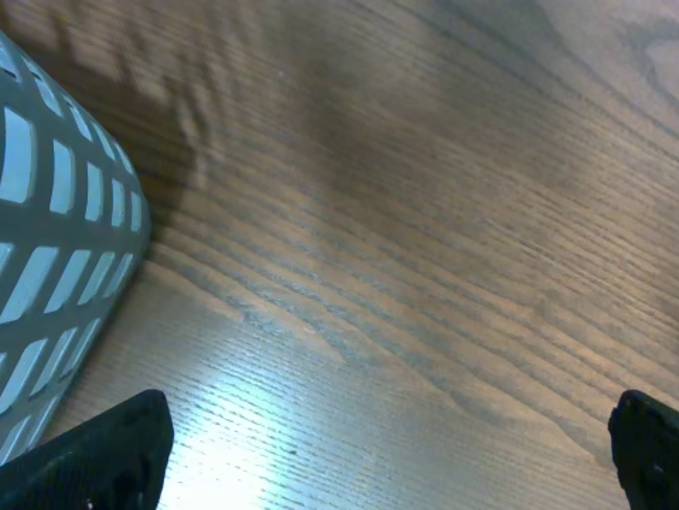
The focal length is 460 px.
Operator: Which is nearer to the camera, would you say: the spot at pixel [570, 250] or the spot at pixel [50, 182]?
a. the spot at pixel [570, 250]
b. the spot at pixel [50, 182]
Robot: b. the spot at pixel [50, 182]
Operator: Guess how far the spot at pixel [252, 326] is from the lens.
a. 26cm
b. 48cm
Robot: a. 26cm
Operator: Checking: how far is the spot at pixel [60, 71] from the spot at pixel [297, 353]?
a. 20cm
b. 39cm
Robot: a. 20cm
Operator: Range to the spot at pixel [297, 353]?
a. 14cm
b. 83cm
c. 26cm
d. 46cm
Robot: c. 26cm
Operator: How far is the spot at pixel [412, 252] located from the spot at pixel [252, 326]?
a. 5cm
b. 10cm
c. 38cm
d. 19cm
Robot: b. 10cm
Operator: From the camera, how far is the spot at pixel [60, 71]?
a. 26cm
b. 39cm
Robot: a. 26cm
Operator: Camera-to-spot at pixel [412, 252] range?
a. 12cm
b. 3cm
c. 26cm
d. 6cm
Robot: c. 26cm
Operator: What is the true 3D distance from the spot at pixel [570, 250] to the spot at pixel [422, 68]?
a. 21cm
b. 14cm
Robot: b. 14cm
